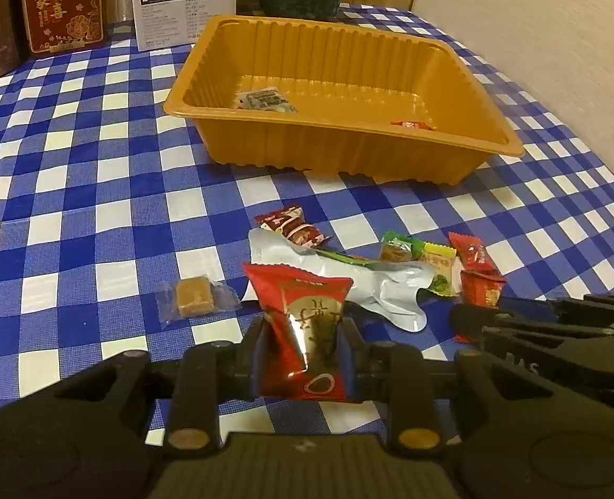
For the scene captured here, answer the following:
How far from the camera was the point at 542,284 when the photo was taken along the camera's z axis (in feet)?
0.891

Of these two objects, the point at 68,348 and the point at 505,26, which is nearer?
the point at 68,348

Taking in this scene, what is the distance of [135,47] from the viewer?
43.9cm

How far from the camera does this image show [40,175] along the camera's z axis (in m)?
0.272

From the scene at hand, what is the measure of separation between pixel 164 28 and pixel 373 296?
1.400 feet

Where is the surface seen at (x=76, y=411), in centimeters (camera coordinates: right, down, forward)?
(-4.4, 3.2, 6.2)

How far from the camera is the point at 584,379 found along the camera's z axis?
0.109 m

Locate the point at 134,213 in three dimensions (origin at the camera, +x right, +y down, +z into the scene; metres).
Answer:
(-0.125, -0.025, 0.265)

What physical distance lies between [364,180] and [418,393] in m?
0.259

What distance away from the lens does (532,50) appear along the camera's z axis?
1.545 ft

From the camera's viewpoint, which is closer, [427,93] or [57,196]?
[57,196]

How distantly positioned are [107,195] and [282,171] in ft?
0.463

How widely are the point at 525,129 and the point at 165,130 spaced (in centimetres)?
42.2

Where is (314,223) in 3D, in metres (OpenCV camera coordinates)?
(0.005, -0.019, 0.282)

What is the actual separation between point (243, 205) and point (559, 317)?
0.227 m

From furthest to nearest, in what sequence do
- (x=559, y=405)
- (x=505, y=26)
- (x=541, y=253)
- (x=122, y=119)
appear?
(x=505, y=26) > (x=122, y=119) > (x=541, y=253) > (x=559, y=405)

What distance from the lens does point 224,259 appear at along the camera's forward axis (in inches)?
10.02

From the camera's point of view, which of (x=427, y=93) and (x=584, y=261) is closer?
(x=584, y=261)

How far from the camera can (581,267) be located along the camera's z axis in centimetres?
29.0

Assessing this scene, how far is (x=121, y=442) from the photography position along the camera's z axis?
56 millimetres

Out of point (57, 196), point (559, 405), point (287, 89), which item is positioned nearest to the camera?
point (559, 405)

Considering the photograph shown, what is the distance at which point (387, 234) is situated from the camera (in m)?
0.272

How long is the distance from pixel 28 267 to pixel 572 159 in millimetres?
574
